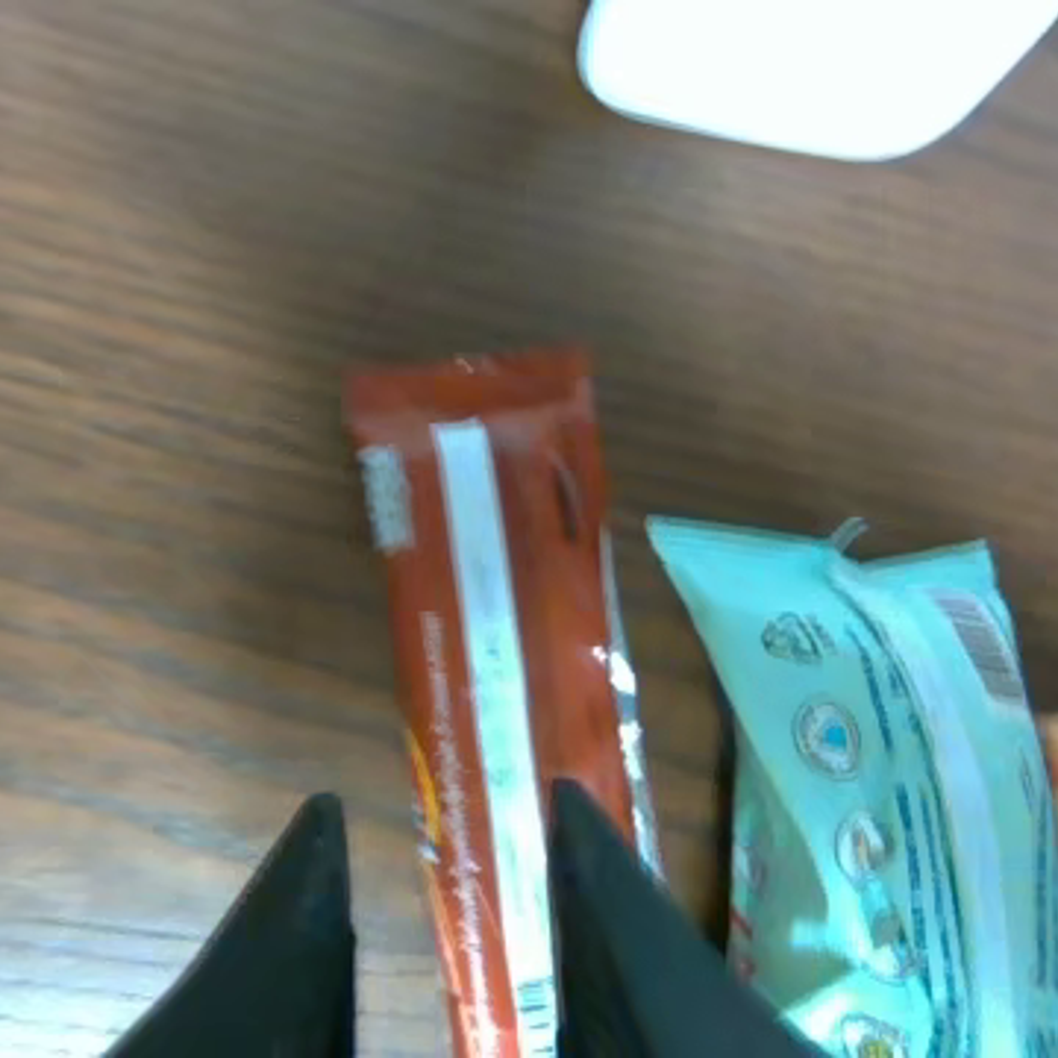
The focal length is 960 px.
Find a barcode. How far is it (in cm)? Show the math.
Position in the image: (985, 648)
Edges: (955, 595), (1020, 703)
Apparent size = sqrt((1020 - 955)^2 + (703 - 595)^2) = 126 px
Physical size: about 2.4 cm
Depth = focal length * physical size / apparent size = 960 * 2.4 / 126 = 18.3 cm
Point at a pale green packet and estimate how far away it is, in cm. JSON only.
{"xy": [900, 915], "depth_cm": 15.2}
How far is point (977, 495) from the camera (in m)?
0.22
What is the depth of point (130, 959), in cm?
16.7
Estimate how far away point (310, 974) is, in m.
0.06
